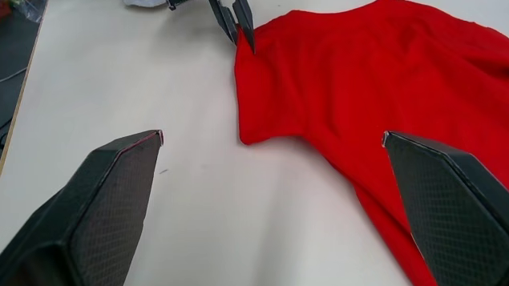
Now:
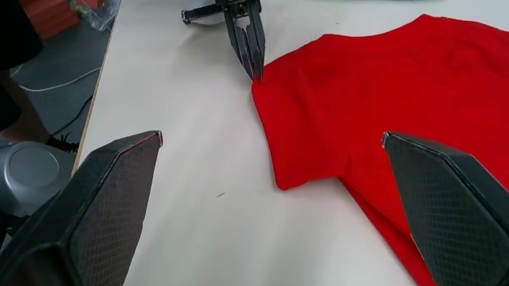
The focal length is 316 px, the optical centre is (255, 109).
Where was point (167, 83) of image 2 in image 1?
[106, 66]
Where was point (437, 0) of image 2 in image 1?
out of view
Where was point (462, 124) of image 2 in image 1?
[391, 94]
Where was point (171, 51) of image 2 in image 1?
[109, 34]
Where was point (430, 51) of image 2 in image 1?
[364, 30]
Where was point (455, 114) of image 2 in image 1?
[385, 86]
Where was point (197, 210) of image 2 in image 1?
hidden
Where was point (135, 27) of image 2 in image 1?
[70, 10]
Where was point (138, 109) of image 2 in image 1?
[74, 92]
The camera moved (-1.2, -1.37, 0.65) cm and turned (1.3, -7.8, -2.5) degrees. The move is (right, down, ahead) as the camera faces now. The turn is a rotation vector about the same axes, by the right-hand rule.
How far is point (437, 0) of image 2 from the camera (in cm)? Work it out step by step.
Same point in image 1: out of view, so can't triangulate
Estimated depth ≈ 40.1 cm
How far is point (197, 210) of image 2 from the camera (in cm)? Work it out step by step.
Same point in image 1: hidden, so can't triangulate
Estimated depth ≈ 21.2 cm
